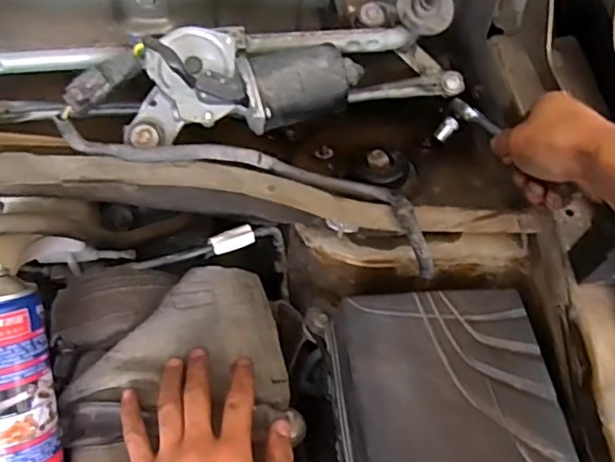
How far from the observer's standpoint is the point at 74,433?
45.0 centimetres

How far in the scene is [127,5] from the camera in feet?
2.019

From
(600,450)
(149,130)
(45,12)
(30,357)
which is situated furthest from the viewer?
(45,12)

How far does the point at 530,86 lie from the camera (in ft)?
1.949

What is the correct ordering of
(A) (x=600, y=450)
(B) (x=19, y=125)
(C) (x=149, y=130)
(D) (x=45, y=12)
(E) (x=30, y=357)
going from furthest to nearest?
(D) (x=45, y=12) → (B) (x=19, y=125) → (C) (x=149, y=130) → (A) (x=600, y=450) → (E) (x=30, y=357)

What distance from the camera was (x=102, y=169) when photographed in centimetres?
47.2

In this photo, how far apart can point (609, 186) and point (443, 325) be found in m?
0.162

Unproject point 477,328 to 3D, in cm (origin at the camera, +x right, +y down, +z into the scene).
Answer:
(13.9, 8.0, 48.0)

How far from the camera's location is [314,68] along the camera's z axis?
1.592 ft

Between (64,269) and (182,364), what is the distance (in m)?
0.247

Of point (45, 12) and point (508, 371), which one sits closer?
point (508, 371)

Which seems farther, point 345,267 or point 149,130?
point 345,267

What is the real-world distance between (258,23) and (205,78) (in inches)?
7.95

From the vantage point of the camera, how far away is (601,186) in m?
0.402

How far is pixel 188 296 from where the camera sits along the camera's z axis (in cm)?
49.5

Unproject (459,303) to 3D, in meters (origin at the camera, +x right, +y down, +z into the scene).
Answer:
(0.127, 0.061, 0.491)

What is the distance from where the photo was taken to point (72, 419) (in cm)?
45.4

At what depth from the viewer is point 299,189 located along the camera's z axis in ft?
1.604

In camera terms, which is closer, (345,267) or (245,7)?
(345,267)

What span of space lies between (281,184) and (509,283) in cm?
23.4

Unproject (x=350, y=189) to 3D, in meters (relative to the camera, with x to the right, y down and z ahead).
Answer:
(0.037, -0.035, 0.511)

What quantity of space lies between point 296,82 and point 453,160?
0.220 meters
